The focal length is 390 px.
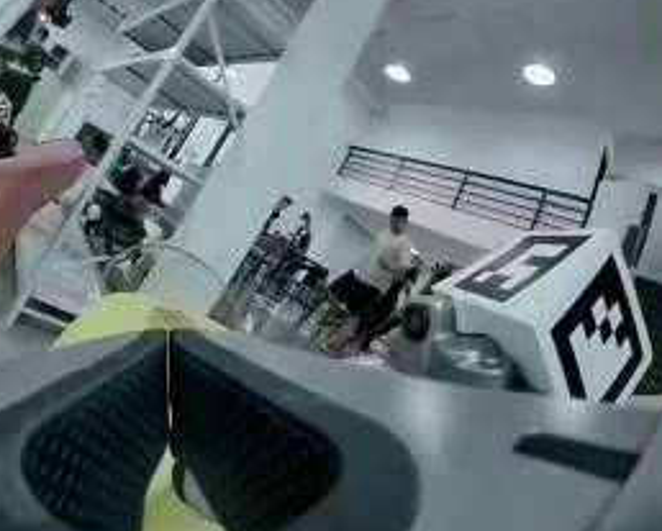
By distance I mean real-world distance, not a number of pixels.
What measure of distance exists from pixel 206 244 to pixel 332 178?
689.3 cm

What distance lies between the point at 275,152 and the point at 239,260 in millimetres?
490

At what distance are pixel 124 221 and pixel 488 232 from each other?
6.271 m

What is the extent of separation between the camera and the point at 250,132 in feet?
5.206

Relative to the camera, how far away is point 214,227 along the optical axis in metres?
1.591

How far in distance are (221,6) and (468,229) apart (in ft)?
19.798

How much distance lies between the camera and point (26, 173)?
0.898 meters

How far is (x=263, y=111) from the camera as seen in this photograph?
5.251 feet

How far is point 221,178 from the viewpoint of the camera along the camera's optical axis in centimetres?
158.3

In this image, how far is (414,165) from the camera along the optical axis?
7618 millimetres

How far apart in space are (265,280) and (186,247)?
3612 millimetres

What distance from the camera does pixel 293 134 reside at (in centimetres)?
164.6

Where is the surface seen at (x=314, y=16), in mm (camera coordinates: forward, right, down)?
(1641, -2, -1152)

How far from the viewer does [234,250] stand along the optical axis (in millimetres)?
1647

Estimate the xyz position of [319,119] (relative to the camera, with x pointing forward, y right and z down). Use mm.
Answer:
(1703, -25, -641)

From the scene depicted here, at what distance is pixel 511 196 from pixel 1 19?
7.223 meters

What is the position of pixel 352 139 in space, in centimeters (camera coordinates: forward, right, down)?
(840.5, 56.2, -263.7)

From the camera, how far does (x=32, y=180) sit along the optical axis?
3.056 feet
